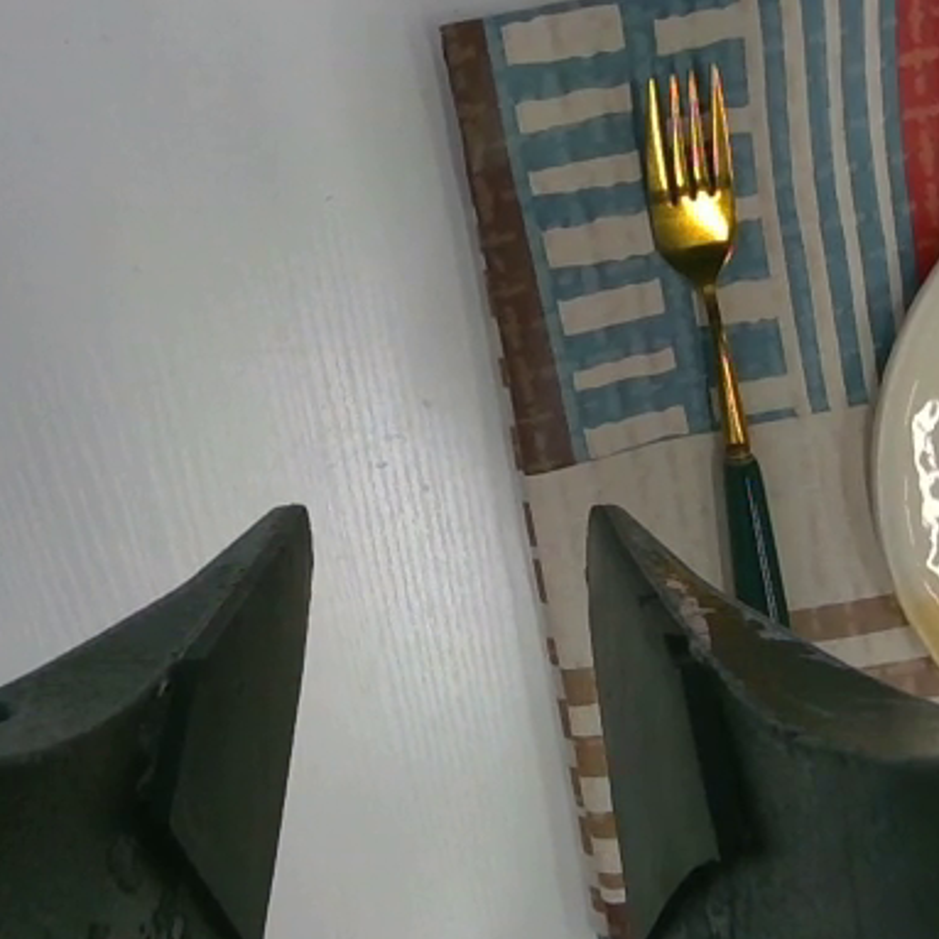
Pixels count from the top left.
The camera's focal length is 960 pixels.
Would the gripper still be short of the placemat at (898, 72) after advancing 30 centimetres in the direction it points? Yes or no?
no

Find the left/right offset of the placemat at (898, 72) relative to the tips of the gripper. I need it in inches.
4.9 inches to the right

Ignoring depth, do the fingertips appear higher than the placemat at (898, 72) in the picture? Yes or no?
no

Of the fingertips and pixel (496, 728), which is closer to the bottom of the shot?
pixel (496, 728)

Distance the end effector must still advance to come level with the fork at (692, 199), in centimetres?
around 13.4 centimetres

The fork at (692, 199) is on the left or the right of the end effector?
right

